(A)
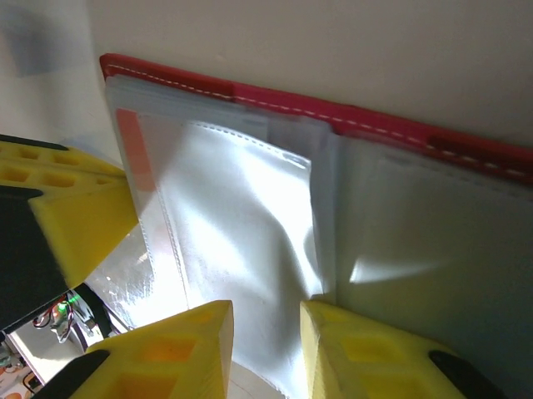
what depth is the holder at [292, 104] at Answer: 6.9 centimeters
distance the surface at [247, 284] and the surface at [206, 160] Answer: 4.5 centimeters
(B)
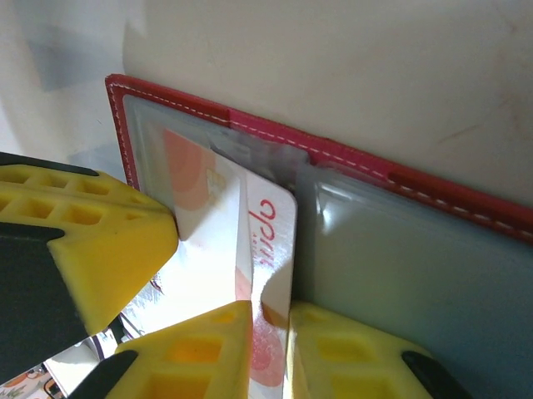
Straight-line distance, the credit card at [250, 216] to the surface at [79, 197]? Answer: 6.2 centimeters
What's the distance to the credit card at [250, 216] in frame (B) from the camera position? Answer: 8.3 centimeters
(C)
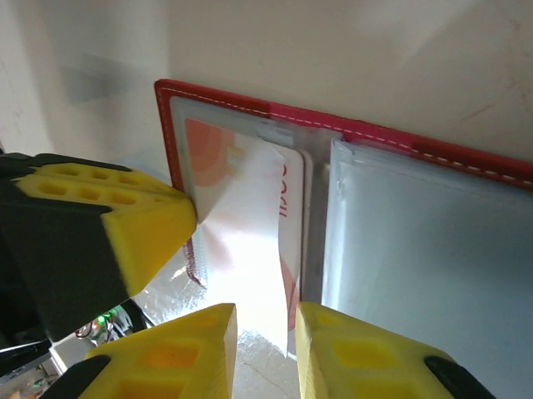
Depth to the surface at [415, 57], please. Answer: 7.0 centimeters
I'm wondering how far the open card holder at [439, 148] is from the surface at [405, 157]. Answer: 0.7 centimeters
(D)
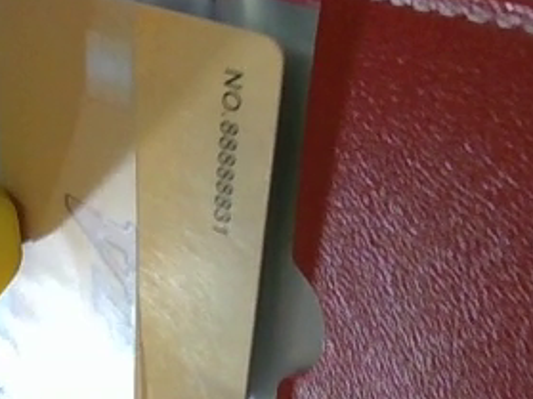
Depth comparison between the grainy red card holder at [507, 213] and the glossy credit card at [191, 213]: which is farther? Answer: The glossy credit card
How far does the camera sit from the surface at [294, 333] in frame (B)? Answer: 7.2 centimeters
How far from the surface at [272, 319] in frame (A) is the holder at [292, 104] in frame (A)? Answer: 7.2 centimeters
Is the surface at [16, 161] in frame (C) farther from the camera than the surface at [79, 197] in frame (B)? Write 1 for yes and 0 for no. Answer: 1
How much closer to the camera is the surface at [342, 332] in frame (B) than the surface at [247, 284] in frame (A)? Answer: 3.8 centimeters
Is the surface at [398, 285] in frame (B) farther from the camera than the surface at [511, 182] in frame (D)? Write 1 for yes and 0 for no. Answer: 0
